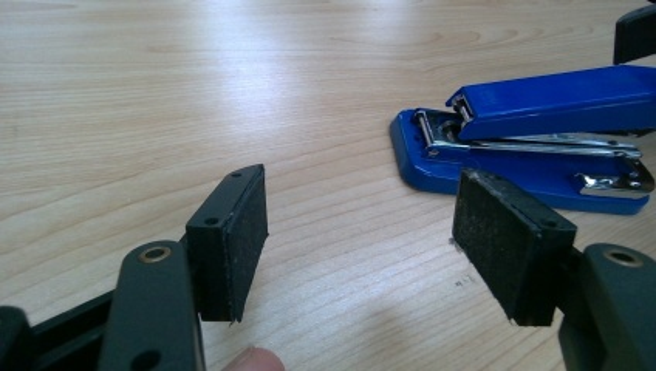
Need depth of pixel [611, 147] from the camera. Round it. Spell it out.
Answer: Seventeen centimetres
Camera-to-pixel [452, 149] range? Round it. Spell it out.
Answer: Sixteen centimetres
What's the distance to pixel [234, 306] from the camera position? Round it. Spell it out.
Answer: Seven centimetres
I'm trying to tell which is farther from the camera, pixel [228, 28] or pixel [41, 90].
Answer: Pixel [228, 28]
